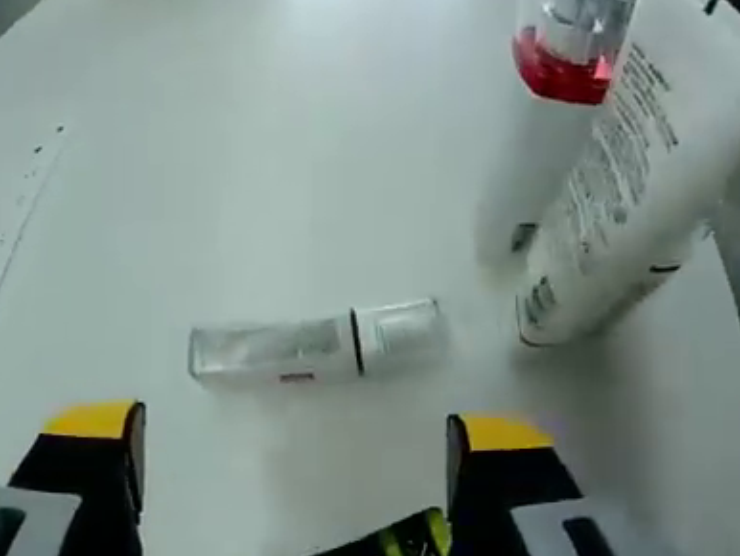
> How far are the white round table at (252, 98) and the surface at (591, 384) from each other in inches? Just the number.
12.9
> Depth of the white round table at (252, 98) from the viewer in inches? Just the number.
12.1
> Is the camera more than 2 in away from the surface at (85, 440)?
yes
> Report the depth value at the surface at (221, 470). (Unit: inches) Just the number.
7.0
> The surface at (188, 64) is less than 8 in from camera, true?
no
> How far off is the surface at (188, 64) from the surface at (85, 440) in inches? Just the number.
15.5
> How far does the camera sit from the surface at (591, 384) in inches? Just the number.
7.7
